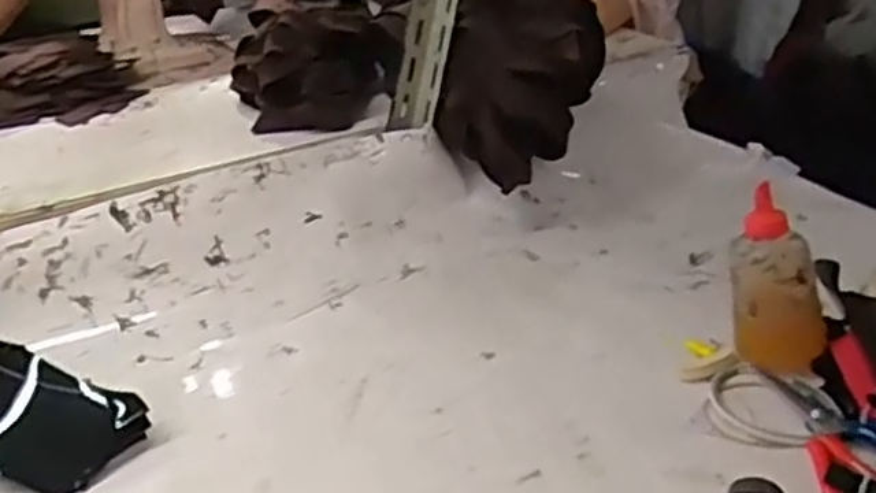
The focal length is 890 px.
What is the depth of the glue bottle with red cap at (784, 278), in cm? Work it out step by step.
Opposite edges: (768, 181), (780, 376)
Real span ≈ 14.5 cm
Span in the image = √((780 - 768)² + (376 - 181)²) = 195 px
Depth = focal length · real span / span in the image = 890 · 14.5 / 195 = 66.2 cm
